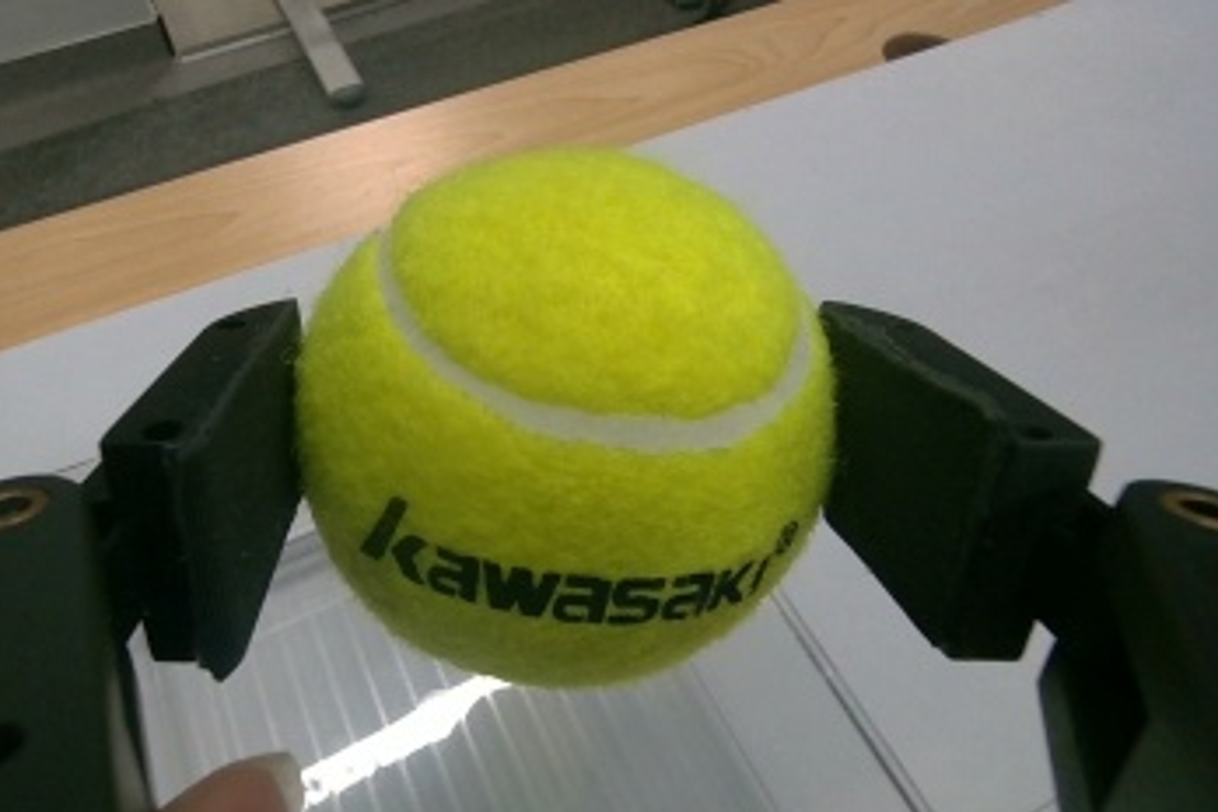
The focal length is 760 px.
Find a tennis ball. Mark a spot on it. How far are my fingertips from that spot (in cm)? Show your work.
Where the fingertips would meet: pixel (541, 387), depth: about 10.8 cm
Tennis ball: pixel (565, 372), depth: about 8.1 cm
Forward = object depth - fingertip depth = 8.1 - 10.8 = -2.7 cm
Right of the fingertips: about 0.1 cm
Down from the fingertips: about 0.0 cm
Straight-line distance = sqrt(forward^2 + right^2 + down^2) = sqrt((-2.7)^2 + 0.1^2 + 0.0^2) = 2.7 cm
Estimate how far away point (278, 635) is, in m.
0.24
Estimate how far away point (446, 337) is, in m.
0.09
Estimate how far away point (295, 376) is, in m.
0.10
